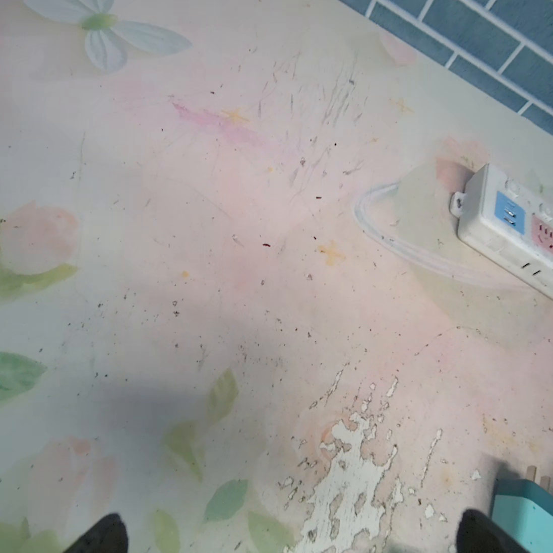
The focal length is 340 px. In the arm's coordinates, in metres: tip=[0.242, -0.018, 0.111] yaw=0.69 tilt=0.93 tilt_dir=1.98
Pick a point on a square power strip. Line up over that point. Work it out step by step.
Square power strip: at (509, 225)
Where the gripper would land: (226, 500)
Error right in the picture ≈ 0.230 m
Error up in the picture ≈ 0.203 m
Picture right, in the arm's axes = (cos(yaw), sin(yaw)) = (cos(0.69), sin(0.69)) = (0.771, 0.637)
Picture up, in the arm's axes = (-sin(yaw), cos(yaw)) = (-0.637, 0.771)
Move = error right × picture right + error up × picture up = 0.230 × (0.771, 0.637) + 0.203 × (-0.637, 0.771) = (0.048, 0.303) m
New position = tip + move = (0.242, -0.018) + (0.048, 0.303) = (0.290, 0.285) m
Length of the move = √(0.048² + 0.303²) = 0.307 m
Lined up before moving (within 0.02 m)? 0.307 ≥ 0.02, so no
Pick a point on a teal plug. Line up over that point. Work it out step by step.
Teal plug: at (529, 513)
Where the gripper would land: (226, 500)
Error right in the picture ≈ 0.185 m
Error up in the picture ≈ -0.009 m
Picture right, in the arm's axes = (cos(yaw), sin(yaw)) = (cos(0.69), sin(0.69)) = (0.771, 0.637)
Picture up, in the arm's axes = (-sin(yaw), cos(yaw)) = (-0.637, 0.771)
Move = error right × picture right + error up × picture up = 0.185 × (0.771, 0.637) + (-0.009) × (-0.637, 0.771) = (0.148, 0.111) m
New position = tip + move = (0.242, -0.018) + (0.148, 0.111) = (0.390, 0.093) m
Length of the move = √(0.148² + 0.111²) = 0.185 m
Lined up before moving (within 0.02 m)? 0.185 ≥ 0.02, so no
